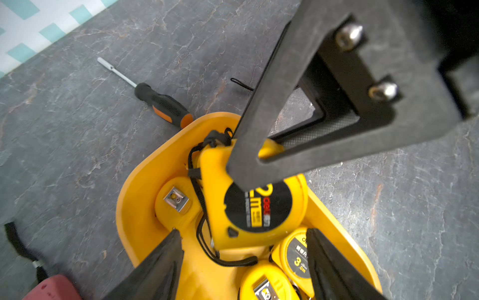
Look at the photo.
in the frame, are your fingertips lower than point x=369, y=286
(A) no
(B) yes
(A) no
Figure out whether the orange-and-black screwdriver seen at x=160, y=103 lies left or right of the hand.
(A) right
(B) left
(B) left
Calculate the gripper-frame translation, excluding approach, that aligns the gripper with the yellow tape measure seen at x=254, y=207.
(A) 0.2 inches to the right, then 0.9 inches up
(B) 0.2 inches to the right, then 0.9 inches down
(A) 0.2 inches to the right, then 0.9 inches up
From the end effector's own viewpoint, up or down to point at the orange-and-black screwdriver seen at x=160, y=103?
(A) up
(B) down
(A) up
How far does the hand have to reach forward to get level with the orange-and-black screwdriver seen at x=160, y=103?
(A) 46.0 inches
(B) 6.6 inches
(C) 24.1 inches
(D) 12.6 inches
(B) 6.6 inches
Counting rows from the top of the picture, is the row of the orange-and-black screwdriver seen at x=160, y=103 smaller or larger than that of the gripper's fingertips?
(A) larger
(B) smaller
(B) smaller
